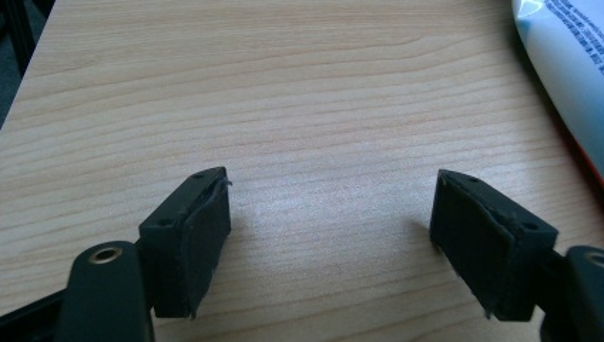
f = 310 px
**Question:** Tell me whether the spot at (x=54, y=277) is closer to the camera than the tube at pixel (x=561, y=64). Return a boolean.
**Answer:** True

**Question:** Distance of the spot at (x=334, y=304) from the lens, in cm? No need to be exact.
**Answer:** 9 cm.

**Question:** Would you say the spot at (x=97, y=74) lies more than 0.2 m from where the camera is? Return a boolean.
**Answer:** False

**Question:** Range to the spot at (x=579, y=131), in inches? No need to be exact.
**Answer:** 4 in.

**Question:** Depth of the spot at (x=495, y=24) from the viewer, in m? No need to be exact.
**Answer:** 0.16 m.

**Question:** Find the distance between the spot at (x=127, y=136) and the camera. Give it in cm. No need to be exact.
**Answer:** 12 cm.

